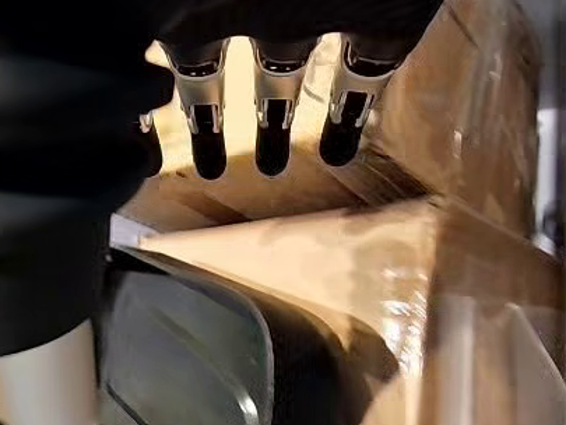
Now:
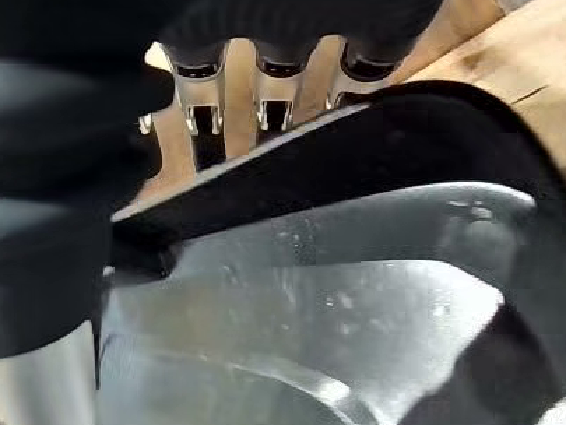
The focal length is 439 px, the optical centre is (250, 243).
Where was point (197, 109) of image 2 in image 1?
on the gripper
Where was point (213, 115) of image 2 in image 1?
on the gripper
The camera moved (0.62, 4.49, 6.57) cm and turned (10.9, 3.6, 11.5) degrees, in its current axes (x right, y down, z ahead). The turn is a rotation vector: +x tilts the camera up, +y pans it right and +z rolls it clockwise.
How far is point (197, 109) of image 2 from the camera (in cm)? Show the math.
Match in image 1: it moves with the camera, so can't triangulate
Estimated depth ≈ 14.7 cm
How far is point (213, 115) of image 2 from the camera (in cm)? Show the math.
Match in image 1: it moves with the camera, so can't triangulate
Estimated depth ≈ 15.0 cm
